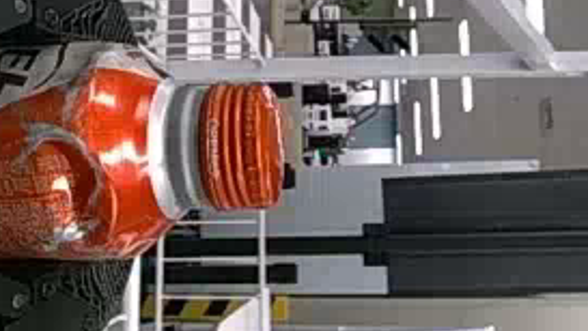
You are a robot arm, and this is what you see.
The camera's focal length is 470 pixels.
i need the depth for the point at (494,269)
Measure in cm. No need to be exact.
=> 123 centimetres.
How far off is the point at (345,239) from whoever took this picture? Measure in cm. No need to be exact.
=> 123 centimetres.
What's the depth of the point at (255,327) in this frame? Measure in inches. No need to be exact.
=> 51 inches.
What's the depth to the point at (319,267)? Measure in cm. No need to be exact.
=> 198 centimetres.
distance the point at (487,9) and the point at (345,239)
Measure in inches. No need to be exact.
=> 41 inches.
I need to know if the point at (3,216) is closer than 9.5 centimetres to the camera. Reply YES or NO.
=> NO.
